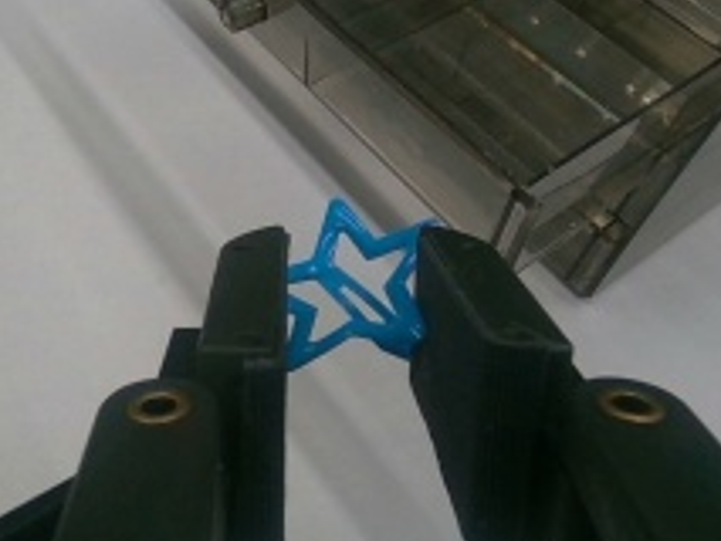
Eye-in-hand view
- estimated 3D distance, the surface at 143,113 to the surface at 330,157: 77 mm
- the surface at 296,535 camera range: 207 mm
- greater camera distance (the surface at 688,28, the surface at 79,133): The surface at 79,133
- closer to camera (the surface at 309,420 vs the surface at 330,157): The surface at 309,420
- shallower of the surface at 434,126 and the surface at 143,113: The surface at 434,126
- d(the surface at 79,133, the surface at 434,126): 166 mm
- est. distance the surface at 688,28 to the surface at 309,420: 147 mm
